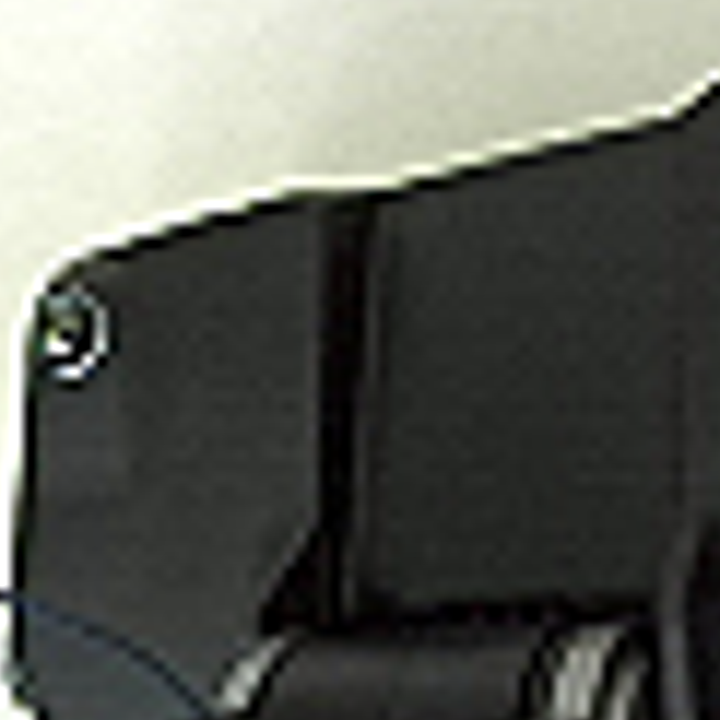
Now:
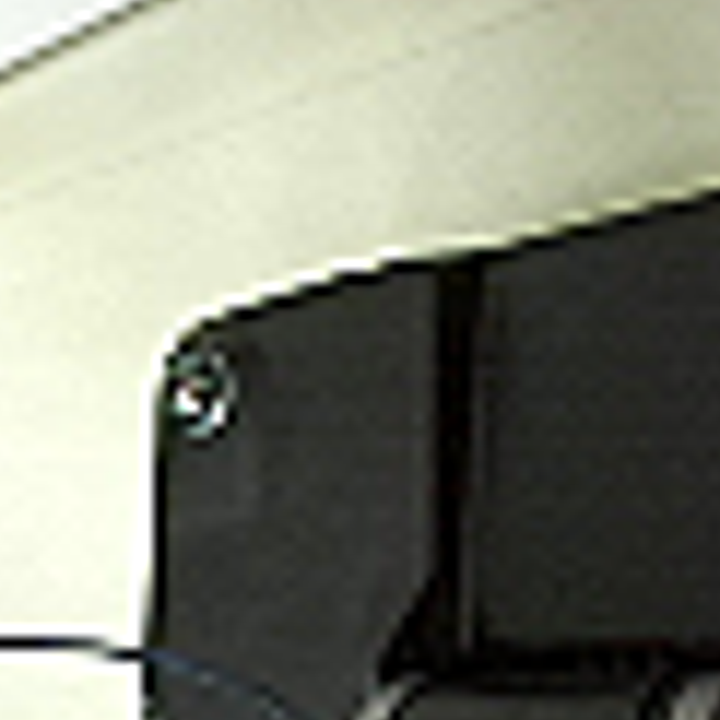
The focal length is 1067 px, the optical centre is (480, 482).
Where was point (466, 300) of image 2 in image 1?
[358, 242]
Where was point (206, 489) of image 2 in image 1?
[78, 433]
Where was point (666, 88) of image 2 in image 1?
[570, 22]
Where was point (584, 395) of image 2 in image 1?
[478, 338]
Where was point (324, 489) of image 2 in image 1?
[205, 438]
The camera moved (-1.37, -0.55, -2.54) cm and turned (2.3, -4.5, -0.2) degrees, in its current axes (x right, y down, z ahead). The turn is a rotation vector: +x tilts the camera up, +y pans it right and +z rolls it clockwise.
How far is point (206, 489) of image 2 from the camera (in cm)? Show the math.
In image 1: (78, 433)
Lens distortion: small
Corrected for the turn = (78, 433) rotated by (-2.3, 4.5, 0.2) degrees = (172, 475)
Shift in x = 172 - 206 = -34 px
Pixels from centre = 172 - 480 = -308 px
Depth = (focal length * move right - pixels from centre * move ahead) / shift = (1067 * (-1.37) - (-308) * (-2.54)) / (-34) = (-1461.79 - 782.32) / (-34) = -2244.11 / (-34) = 66.0 cm
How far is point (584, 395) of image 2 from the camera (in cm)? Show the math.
In image 1: (478, 338)
Lens distortion: small
Corrected for the turn = (478, 338) rotated by (-2.3, 4.5, 0.2) degrees = (562, 381)
Shift in x = 562 - 584 = -22 px
Pixels from centre = 562 - 480 = 82 px
Depth = (focal length * move right - pixels from centre * move ahead) / shift = (1067 * (-1.37) - 82 * (-2.54)) / (-22) = (-1461.79 - (-208.28)) / (-22) = -1253.51 / (-22) = 57.0 cm
